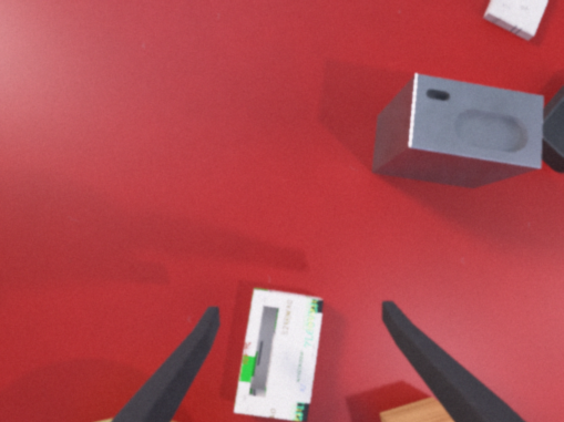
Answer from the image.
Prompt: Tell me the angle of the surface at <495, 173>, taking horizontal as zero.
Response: 90 deg

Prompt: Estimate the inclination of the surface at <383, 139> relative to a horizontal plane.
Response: 90 deg

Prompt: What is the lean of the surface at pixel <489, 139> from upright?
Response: 90 deg

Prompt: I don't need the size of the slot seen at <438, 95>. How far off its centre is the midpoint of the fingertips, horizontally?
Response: 5.1 inches

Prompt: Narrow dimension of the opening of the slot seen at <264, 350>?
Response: 0.4 inches

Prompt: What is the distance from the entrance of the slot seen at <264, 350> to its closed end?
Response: 0.4 inches

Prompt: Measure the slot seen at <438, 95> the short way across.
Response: 0.2 inches

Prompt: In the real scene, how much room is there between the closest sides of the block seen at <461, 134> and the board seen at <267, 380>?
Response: 3.5 inches

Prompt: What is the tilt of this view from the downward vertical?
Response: 9 deg

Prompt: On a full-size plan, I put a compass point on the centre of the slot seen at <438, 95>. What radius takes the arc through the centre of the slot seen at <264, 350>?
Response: 6.3 inches

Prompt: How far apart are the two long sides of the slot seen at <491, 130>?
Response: 0.8 inches

